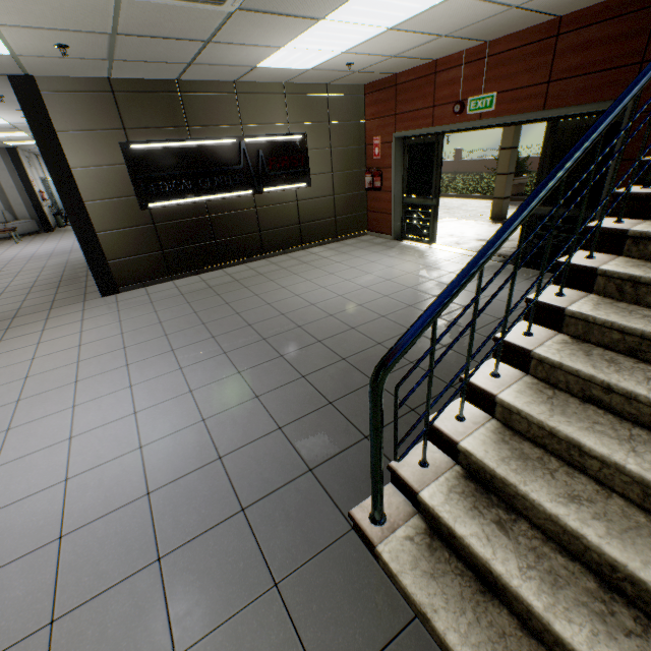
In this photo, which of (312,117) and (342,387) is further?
(312,117)

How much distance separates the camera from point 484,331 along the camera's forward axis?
3.79m

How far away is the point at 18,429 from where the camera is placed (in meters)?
2.93

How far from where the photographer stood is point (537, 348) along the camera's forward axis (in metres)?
1.86

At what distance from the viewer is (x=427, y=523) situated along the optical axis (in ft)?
5.68

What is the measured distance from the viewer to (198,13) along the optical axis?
3.19m

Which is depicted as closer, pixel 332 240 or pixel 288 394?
pixel 288 394

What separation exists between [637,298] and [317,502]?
224 cm

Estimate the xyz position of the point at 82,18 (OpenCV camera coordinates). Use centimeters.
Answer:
(-230, -290, 308)

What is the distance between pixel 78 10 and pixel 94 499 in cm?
413

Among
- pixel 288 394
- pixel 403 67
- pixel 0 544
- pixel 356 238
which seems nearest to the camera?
pixel 0 544

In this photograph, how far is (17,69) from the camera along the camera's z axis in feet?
14.0

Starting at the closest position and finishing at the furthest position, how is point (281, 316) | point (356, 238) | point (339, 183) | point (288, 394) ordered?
point (288, 394)
point (281, 316)
point (339, 183)
point (356, 238)

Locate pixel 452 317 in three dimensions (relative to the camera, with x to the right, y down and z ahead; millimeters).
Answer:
(1612, -97, 4145)

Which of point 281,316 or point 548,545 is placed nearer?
point 548,545

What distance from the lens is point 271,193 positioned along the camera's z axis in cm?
698

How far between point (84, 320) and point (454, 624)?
579 cm

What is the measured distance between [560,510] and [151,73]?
6929 mm

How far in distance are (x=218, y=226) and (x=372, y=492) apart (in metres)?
6.24

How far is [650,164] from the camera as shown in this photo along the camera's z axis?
2230 mm

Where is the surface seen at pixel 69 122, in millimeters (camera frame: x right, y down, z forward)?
(-3893, -3088, 4953)

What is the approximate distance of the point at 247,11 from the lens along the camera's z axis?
325 cm

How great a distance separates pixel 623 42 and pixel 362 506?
18.9ft
